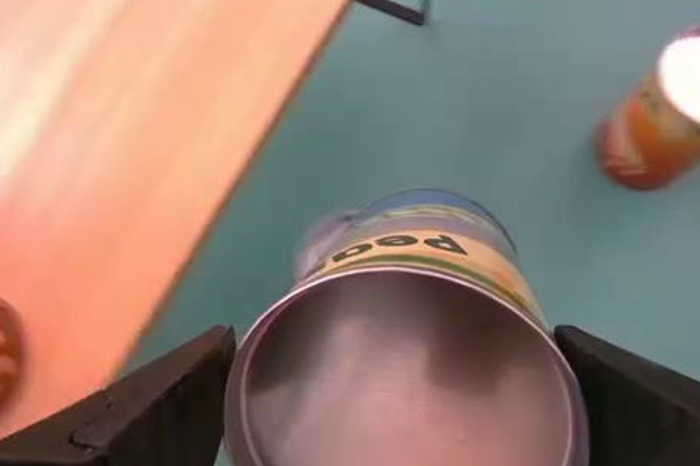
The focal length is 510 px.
To be in line with the blue-labelled can near (x=409, y=371), the fingertips should slide 0.1 inches to the right.
Aligning the fingers with the blue-labelled can near (x=409, y=371), as seen in the wrist camera, takes a vertical move of 0.1 inches down.
